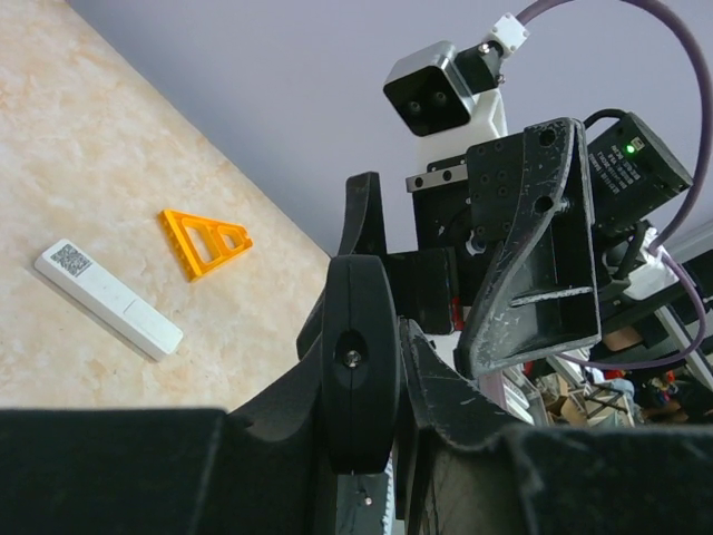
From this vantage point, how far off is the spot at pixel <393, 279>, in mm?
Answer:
Roughly 291 mm.
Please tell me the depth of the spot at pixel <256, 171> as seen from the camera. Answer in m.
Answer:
The spot at pixel <256, 171> sits about 0.851 m away.
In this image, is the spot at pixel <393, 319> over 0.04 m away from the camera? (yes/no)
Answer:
yes
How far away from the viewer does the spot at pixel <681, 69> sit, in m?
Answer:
Looks like 0.670 m.
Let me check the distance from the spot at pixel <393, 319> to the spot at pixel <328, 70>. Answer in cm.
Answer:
About 72.2 cm.
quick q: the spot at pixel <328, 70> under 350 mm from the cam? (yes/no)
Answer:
no
